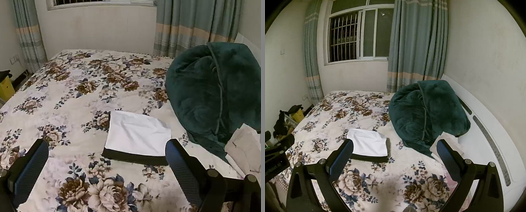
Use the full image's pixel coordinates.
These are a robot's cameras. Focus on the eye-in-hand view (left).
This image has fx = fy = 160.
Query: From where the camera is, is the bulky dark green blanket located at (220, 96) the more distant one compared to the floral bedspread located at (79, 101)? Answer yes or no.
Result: No
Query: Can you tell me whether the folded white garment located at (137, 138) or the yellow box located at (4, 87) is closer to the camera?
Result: The folded white garment, I think.
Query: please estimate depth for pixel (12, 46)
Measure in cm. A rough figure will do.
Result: About 159 cm.
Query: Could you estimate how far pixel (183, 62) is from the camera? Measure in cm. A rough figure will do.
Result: The camera is 101 cm from pixel (183, 62).
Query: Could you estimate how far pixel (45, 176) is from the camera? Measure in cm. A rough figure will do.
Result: It's about 61 cm away.
